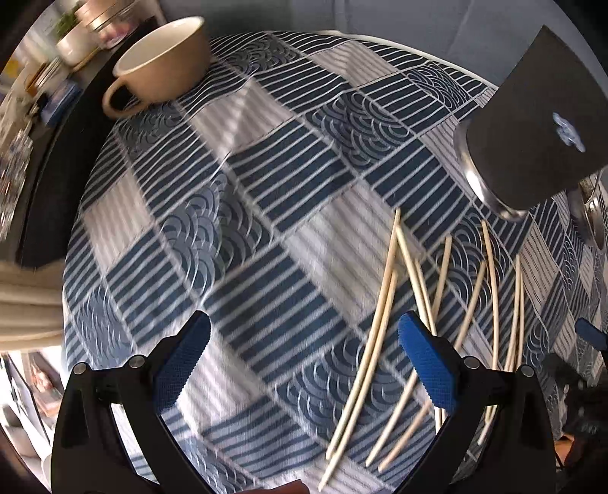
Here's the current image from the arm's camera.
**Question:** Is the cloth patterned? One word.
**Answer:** Yes

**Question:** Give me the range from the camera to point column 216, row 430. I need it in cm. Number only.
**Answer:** 11.7

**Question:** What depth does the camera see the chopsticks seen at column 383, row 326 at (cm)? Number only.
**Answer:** 13.7

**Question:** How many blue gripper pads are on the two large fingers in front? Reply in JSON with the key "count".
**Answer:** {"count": 2}

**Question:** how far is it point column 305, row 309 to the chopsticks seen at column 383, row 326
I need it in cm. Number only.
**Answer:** 5.2

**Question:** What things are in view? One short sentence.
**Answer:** A beige cup, a dark container with a metal rim, several thin wooden sticks, a patterned cloth and black gripper fingers with blue pads are in view.

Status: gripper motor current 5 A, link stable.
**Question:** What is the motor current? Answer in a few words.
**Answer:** 5 A

